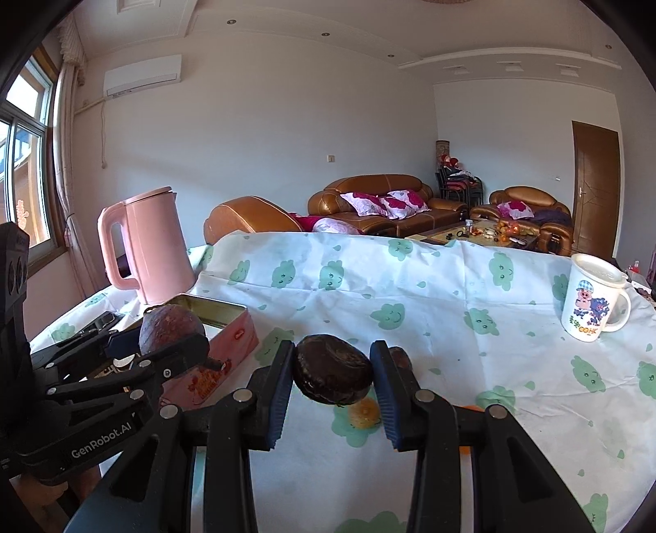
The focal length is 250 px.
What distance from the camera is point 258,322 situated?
1.092 feet

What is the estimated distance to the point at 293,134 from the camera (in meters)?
2.43

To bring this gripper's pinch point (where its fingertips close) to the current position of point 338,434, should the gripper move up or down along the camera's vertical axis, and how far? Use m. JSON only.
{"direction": "down", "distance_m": 0.085}

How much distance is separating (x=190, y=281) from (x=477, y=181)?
4316 mm

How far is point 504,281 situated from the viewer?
0.33 m

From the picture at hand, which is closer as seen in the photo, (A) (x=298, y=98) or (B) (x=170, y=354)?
(B) (x=170, y=354)

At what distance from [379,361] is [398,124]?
4.11 m

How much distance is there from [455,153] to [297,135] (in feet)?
9.76

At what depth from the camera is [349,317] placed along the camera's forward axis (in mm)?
326

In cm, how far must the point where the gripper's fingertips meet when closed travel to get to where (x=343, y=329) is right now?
17.6

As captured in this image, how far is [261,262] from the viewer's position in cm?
47.3

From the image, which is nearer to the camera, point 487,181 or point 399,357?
point 399,357

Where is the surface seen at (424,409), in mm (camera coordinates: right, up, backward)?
(29, -39, -67)

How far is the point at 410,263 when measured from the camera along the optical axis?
1.265 feet

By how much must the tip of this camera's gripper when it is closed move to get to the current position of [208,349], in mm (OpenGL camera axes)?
(-80, -7, -15)

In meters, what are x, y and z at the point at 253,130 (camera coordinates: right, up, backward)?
(-0.800, 1.574, -2.172)

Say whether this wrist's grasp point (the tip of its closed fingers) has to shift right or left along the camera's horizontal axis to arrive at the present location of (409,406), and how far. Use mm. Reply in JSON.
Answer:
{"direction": "right", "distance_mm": 24}

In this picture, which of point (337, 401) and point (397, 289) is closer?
point (337, 401)

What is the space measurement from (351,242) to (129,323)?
428 mm

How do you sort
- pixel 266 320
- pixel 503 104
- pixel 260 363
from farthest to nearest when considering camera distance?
pixel 503 104, pixel 266 320, pixel 260 363

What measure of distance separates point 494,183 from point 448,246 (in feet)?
13.67

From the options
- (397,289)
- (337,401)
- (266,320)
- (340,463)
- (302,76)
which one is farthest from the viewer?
(302,76)

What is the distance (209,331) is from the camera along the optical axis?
31.5cm

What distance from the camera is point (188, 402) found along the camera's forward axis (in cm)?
18.9

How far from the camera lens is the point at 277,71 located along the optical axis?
2.04m

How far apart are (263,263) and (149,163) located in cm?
223.3

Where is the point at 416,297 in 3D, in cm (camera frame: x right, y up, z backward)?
(12.7, -2.1, -35.7)
